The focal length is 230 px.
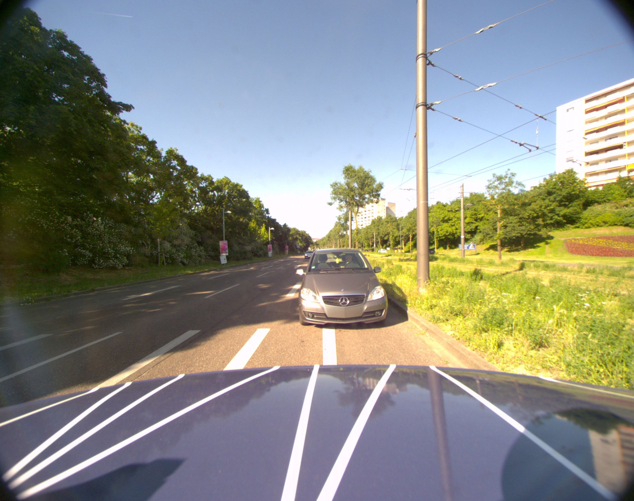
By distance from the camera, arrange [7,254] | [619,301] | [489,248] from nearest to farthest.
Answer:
[619,301], [7,254], [489,248]

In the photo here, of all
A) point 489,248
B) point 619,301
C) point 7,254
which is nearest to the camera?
point 619,301

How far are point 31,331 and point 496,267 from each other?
22011 millimetres

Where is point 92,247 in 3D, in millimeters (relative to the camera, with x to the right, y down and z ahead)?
(-13998, -170, 14031)

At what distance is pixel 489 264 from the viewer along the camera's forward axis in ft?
54.8

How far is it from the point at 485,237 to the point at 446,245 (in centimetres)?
1598

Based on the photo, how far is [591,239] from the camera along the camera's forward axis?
102 feet

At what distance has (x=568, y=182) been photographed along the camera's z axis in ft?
112

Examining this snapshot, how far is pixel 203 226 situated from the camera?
3261 centimetres

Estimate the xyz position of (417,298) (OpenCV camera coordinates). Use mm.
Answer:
(2721, 1301, 6099)

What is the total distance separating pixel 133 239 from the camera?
17855 mm

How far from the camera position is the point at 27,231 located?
1190 cm

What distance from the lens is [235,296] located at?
8.62m

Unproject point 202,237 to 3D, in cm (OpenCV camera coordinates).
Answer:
(-1654, -190, 3240)

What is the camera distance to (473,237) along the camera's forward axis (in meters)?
47.1

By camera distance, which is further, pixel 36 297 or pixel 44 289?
pixel 44 289

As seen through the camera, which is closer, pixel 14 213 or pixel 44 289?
pixel 44 289

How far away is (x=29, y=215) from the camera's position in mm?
11986

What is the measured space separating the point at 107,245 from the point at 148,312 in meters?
13.3

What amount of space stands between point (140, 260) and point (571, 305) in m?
22.5

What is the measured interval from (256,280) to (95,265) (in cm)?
1029

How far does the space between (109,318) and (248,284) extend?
583cm

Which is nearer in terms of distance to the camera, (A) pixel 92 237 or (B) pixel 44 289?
(B) pixel 44 289
